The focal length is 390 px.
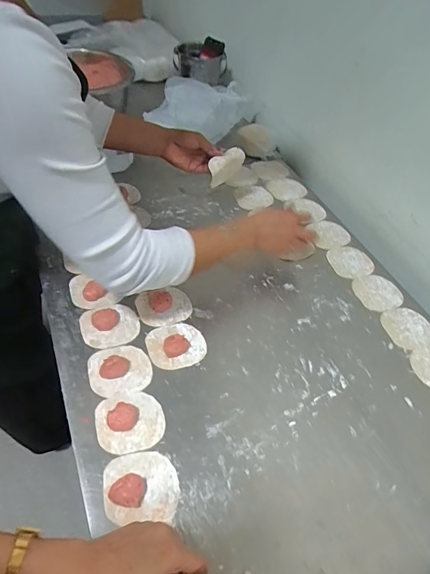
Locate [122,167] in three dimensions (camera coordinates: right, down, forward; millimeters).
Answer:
(-202, -260, 849)

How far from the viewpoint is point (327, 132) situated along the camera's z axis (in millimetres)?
1094

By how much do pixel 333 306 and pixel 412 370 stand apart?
0.157 m

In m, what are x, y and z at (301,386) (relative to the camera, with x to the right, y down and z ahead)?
(0.127, 0.147, 0.573)

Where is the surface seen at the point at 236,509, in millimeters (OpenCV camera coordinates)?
(26, 263, 461)

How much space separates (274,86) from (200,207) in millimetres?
496

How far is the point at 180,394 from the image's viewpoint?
551mm

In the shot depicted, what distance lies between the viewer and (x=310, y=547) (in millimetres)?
438

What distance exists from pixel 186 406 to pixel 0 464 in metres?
0.991

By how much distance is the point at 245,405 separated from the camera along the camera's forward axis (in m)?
0.545

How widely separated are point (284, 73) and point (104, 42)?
59.0 cm

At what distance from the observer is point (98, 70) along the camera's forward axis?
3.279 feet

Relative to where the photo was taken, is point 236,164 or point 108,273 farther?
point 236,164

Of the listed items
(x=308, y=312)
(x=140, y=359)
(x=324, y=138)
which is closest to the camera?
(x=140, y=359)

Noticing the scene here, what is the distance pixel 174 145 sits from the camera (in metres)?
0.718

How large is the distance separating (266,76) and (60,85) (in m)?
0.815

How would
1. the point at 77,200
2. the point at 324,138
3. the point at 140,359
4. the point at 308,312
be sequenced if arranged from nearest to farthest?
1. the point at 77,200
2. the point at 140,359
3. the point at 308,312
4. the point at 324,138

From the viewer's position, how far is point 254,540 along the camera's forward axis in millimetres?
440

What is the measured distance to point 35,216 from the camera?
1.462ft

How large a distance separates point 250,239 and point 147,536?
0.432 metres

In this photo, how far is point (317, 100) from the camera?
106.1 centimetres

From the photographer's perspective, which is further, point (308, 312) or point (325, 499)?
point (308, 312)

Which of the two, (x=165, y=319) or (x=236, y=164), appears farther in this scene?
(x=236, y=164)
